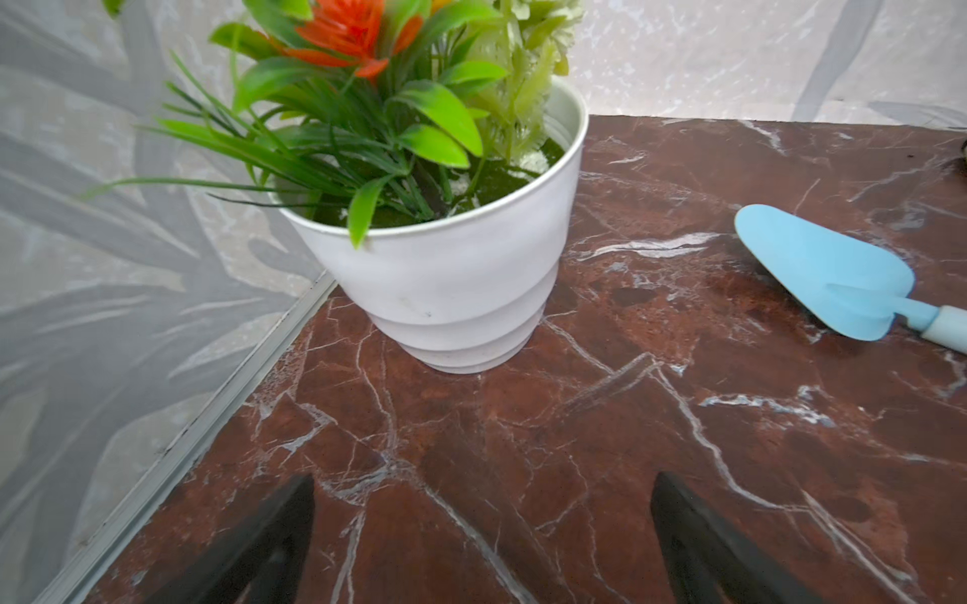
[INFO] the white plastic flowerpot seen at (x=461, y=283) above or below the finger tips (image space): Above.
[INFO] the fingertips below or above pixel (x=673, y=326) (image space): Below.
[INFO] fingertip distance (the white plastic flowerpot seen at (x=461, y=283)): 2.5 in.
